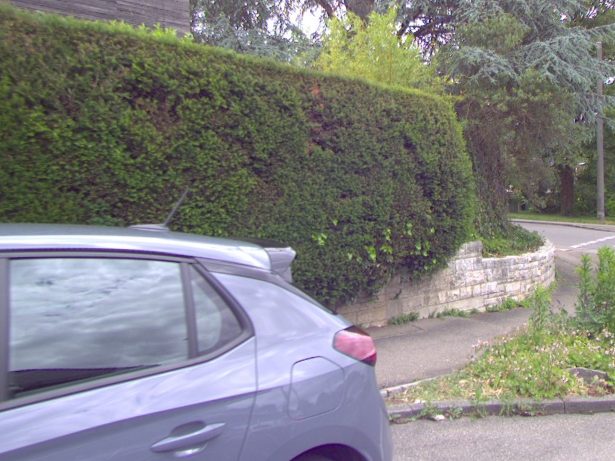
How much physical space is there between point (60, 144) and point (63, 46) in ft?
2.43

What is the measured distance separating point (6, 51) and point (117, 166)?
1.09m

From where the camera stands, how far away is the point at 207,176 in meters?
5.35

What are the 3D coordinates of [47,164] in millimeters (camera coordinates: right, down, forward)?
(-1930, -475, 4585)

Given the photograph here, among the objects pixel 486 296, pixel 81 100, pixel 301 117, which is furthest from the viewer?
pixel 486 296

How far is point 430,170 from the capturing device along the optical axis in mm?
7120

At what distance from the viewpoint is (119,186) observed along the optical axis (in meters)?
4.93

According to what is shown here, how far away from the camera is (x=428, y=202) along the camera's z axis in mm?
7198

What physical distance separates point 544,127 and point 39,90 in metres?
8.41

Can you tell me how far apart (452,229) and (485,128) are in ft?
11.7

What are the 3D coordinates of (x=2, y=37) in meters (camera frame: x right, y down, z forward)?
(-2.17, -1.33, 4.39)

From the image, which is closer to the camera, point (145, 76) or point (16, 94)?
point (16, 94)

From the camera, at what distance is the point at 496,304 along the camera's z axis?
28.4 ft

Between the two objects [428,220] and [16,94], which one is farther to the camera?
[428,220]

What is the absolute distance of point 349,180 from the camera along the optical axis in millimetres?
6296

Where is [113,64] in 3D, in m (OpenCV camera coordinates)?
(-1.54, -1.28, 4.87)

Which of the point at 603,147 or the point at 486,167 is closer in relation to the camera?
the point at 486,167

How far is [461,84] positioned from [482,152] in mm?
1407

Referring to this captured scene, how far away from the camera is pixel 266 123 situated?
18.6 ft

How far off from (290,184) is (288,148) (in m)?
0.34

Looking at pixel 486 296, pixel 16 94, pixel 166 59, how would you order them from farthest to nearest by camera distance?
pixel 486 296, pixel 166 59, pixel 16 94

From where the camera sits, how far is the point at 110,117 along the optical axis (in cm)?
482

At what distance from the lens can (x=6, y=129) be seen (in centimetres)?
441
